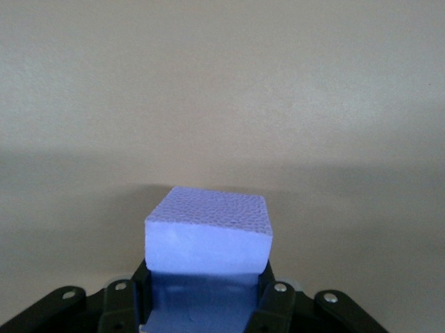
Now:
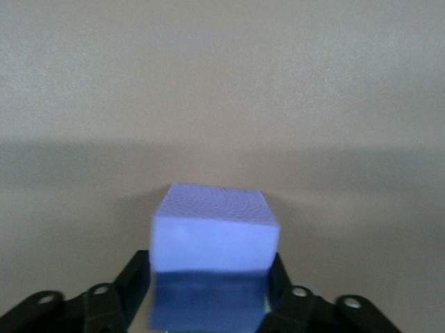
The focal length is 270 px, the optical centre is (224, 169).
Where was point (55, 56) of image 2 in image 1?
[156, 167]
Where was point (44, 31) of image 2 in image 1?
[150, 151]
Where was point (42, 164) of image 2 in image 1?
[138, 243]
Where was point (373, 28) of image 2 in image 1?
[369, 150]
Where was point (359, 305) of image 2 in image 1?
on the gripper
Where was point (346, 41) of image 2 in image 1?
[352, 158]
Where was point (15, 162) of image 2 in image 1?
[119, 242]
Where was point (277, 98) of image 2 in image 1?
[307, 196]
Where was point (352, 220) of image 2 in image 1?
[354, 277]
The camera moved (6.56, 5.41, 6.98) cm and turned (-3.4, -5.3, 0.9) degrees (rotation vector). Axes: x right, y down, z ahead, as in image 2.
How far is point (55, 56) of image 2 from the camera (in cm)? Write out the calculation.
Same point in image 1: (156, 167)
Lens distortion: small
With the camera's turn undone = (156, 167) rotated by (3.4, 5.3, -0.9) degrees = (182, 152)
Shift in x = 182 - 55 = 127 px
Pixels from centre = 182 - 224 = -42 px
Depth = (focal length × move right - pixels from centre × move ahead) / shift = (270 × 6.56 - (-42) × 6.98) / 127 = (1771.2 - (-293.16)) / 127 = 2064.36 / 127 = 16.3 cm
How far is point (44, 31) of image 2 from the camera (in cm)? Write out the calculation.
Same point in image 1: (150, 151)
Lens distortion: small
With the camera's turn undone = (150, 151) rotated by (3.4, 5.3, -0.9) degrees = (176, 136)
Shift in x = 176 - 44 = 132 px
Pixels from centre = 176 - 224 = -48 px
Depth = (focal length × move right - pixels from centre × move ahead) / shift = (270 × 6.56 - (-48) × 6.98) / 132 = (1771.2 - (-335.04)) / 132 = 2106.24 / 132 = 16.0 cm
